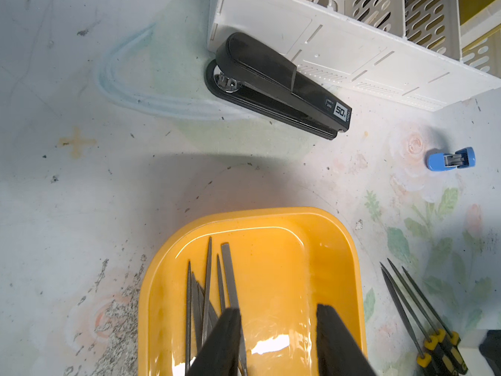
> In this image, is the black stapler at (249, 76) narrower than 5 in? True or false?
true
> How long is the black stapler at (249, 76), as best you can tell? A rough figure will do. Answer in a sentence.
The true length of the black stapler at (249, 76), not its pixel size, is 6 in.
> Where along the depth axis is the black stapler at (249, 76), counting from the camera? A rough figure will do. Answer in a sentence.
Looking through the camera, the black stapler at (249, 76) is about 8 in away.
